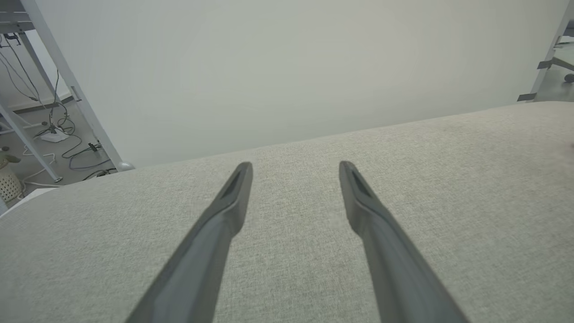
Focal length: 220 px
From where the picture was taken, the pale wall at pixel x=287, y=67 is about 496 mm away.
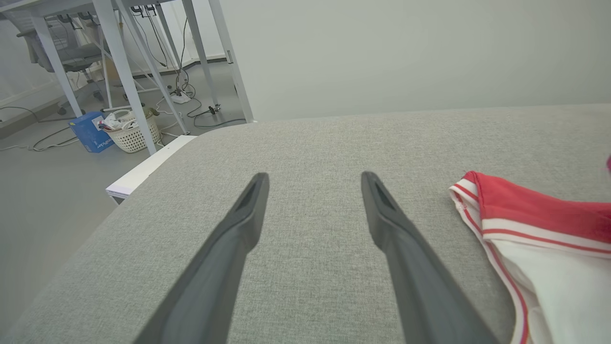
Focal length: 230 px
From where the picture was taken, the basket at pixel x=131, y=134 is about 1241 mm away.
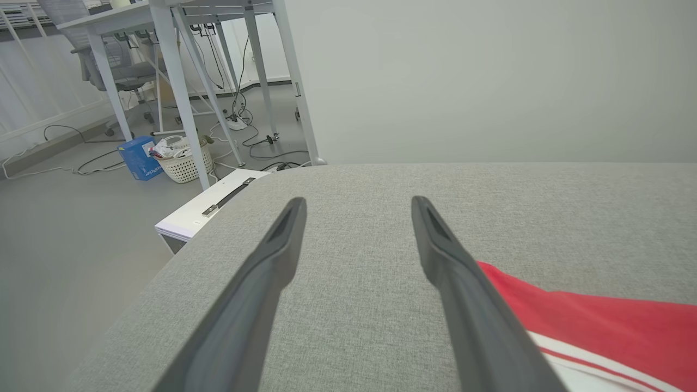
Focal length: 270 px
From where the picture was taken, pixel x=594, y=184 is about 326 mm away.
